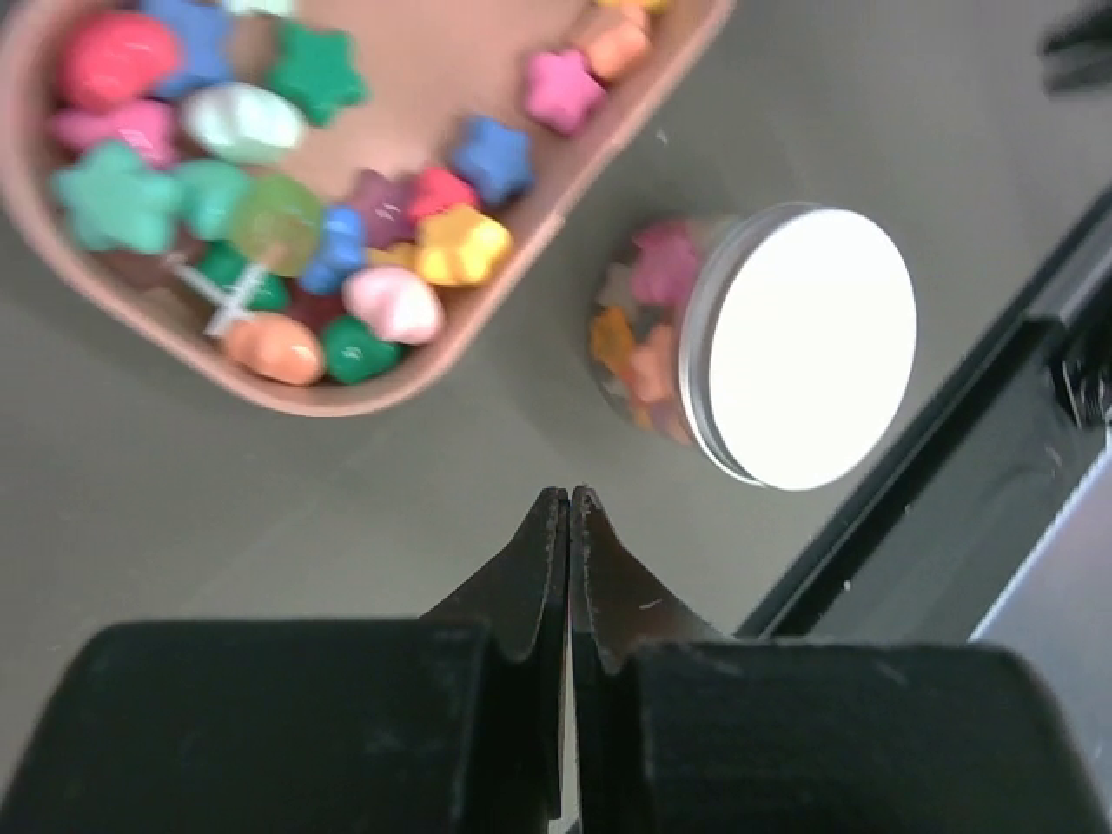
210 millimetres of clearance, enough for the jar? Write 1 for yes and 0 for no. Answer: 1
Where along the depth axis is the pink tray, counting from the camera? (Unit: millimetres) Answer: 187
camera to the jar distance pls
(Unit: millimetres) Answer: 184
